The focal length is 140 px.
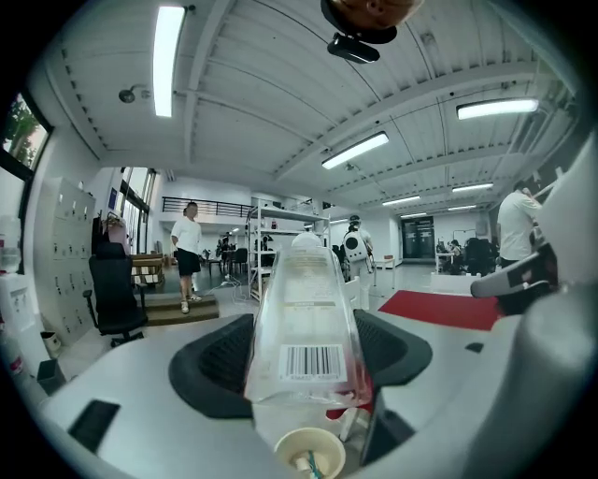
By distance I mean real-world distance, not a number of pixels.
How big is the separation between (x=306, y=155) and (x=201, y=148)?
1931 mm

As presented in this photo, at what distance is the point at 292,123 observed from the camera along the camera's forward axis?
66.17 inches

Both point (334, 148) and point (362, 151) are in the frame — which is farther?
point (334, 148)

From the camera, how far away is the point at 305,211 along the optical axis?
3205 mm

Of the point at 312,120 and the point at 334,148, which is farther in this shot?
the point at 334,148

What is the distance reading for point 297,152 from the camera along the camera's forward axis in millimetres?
2397

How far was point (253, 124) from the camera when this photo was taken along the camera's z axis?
1.65m

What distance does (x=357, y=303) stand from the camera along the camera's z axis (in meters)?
0.85

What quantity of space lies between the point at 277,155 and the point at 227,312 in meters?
3.00

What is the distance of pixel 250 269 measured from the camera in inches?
110.26

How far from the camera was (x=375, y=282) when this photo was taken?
3420 millimetres

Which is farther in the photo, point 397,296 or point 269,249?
point 269,249

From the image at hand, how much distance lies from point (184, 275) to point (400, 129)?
13.793ft

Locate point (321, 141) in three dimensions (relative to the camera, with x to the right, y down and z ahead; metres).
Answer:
(0.317, -1.630, 1.974)

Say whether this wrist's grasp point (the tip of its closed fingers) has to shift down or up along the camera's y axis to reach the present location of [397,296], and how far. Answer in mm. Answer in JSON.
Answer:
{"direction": "down", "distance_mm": 241}

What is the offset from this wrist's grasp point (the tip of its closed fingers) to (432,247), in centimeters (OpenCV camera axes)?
(545.3, 14.7, 456.3)

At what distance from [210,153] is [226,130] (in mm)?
748

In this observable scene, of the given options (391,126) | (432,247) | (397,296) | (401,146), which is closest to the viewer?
(397,296)

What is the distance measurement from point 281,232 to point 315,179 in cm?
181.0

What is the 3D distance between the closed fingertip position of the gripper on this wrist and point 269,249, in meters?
2.65

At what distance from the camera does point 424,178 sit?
289.8 cm

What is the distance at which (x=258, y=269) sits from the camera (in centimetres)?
239.2

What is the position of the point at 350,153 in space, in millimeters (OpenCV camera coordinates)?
(748, -1368, 1893)

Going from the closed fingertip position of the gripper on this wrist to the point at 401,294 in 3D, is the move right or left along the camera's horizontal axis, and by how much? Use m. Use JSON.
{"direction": "right", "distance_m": 0.557}

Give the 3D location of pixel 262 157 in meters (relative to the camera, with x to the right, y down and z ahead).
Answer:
(-0.802, -1.701, 2.505)

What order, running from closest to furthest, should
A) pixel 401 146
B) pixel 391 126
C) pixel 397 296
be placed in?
1. pixel 397 296
2. pixel 391 126
3. pixel 401 146

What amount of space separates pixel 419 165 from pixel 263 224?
3.52 meters
